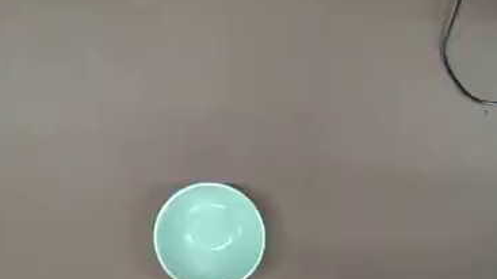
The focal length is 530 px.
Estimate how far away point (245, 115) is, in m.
0.60
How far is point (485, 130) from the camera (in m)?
0.60
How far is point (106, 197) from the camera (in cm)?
61.7
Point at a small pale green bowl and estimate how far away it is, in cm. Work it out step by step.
Location: (210, 230)
Endpoints: (153, 237), (264, 237)
Apparent size = 264 - 153 = 111 px
Real size: about 12.3 cm
Distance = focal length * real size / apparent size = 530 * 12.3 / 111 = 58.7 cm
